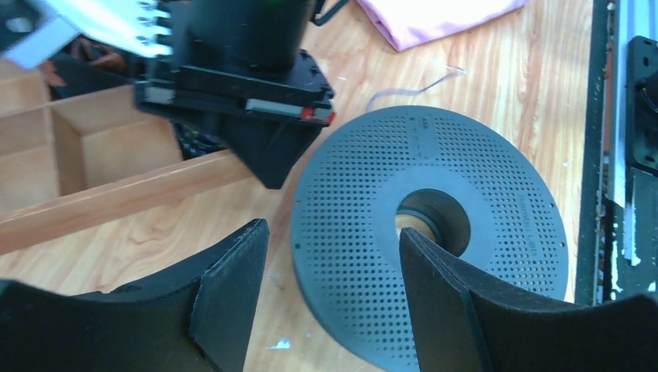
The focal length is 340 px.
[INFO] the perforated dark grey spool at (407, 149) along-axis distance ahead of gripper (meters): 0.11
[INFO] TCP lateral offset to the pink cloth at (414, 22) (meters; count left as positive): -0.08
[INFO] the wooden divided tray at (95, 167) distance along gripper axis (meters): 0.12
[INFO] forward gripper travel left to the pink cloth at (414, 22) (meters): 0.30
[INFO] L/R offset from the fingertips to the wooden divided tray at (95, 167) (meters; positive means left): +0.21
[INFO] the perforated dark grey spool at (407, 149) lateral position vs fingertips (meters; positive means left): -0.05
